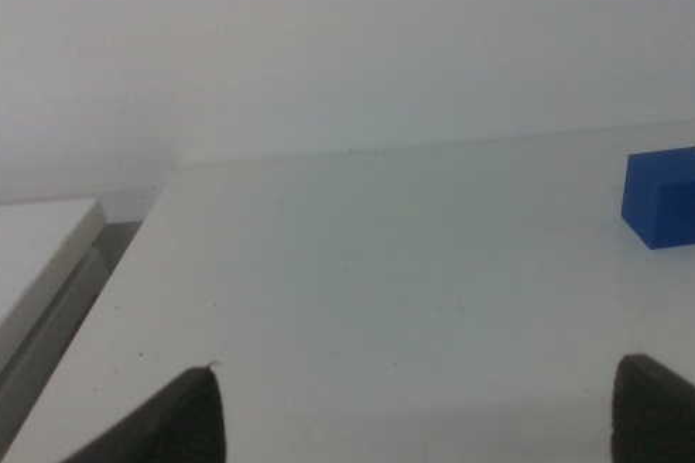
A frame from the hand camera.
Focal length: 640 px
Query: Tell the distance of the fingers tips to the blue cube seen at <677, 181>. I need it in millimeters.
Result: 346 millimeters in a straight line.
